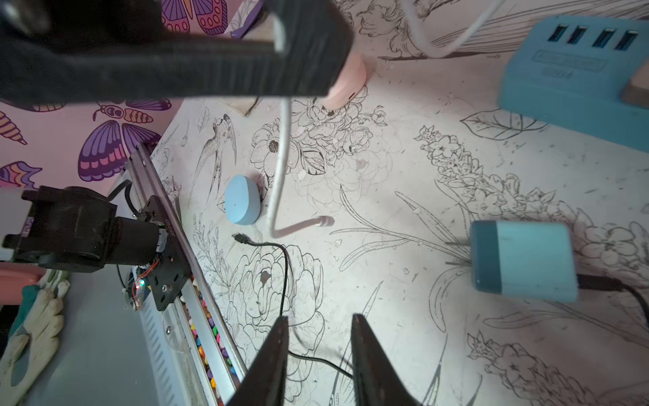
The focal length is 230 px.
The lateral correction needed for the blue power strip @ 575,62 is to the right.
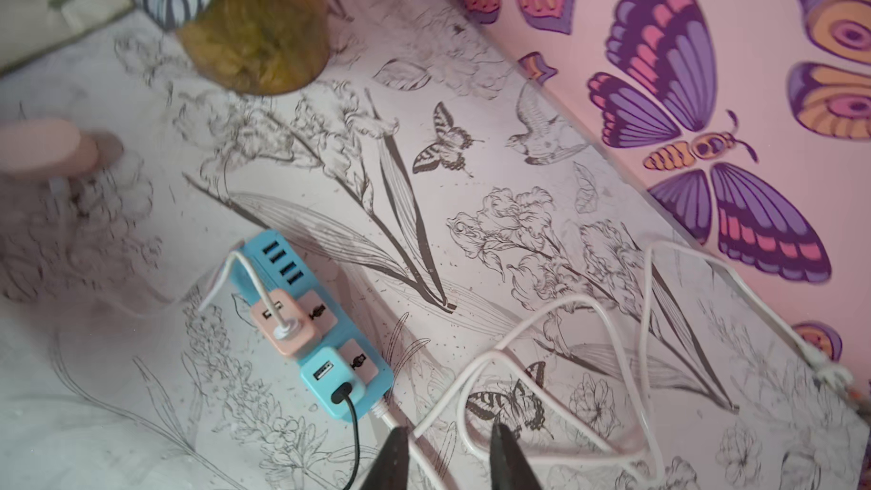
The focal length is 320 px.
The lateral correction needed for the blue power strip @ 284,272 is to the left.
